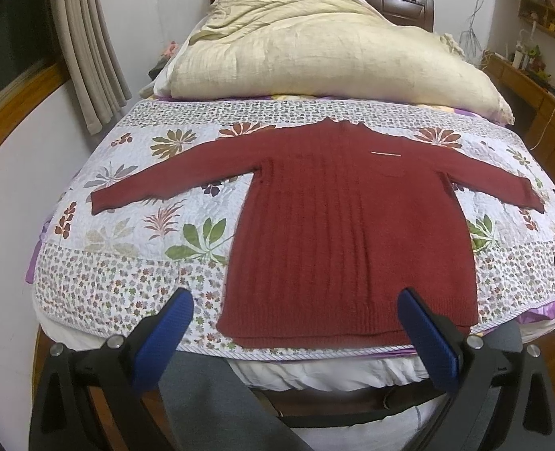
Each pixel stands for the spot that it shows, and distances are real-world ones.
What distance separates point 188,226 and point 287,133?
0.374 meters

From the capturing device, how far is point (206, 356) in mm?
335

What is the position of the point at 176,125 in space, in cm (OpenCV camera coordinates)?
(-32.1, -31.0, 68.8)

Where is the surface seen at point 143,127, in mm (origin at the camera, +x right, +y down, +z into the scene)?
(-440, -314, 672)

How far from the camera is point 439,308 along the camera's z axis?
33.8 centimetres

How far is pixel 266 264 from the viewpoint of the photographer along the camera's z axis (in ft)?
1.310

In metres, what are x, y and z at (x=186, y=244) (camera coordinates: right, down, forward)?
(-0.165, 0.035, 0.429)

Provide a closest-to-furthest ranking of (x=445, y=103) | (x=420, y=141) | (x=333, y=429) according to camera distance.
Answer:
(x=333, y=429) < (x=420, y=141) < (x=445, y=103)

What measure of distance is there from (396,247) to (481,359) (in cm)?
38.3

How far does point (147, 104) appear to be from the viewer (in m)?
0.765

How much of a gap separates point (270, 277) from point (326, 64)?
2.384 ft

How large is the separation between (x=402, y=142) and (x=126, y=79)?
1.808 m

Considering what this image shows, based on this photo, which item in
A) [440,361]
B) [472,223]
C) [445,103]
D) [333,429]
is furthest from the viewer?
[445,103]

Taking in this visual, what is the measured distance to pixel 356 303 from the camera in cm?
36.2

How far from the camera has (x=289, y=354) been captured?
344 mm

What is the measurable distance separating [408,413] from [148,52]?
246.6 cm

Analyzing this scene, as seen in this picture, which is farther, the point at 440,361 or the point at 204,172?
the point at 204,172

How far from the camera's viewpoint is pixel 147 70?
1527 mm

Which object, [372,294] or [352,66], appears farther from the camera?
[352,66]

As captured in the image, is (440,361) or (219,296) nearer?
(440,361)

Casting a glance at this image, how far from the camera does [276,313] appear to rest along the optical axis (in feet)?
1.180

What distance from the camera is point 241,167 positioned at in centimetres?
54.5

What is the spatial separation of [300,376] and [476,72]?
132.1cm
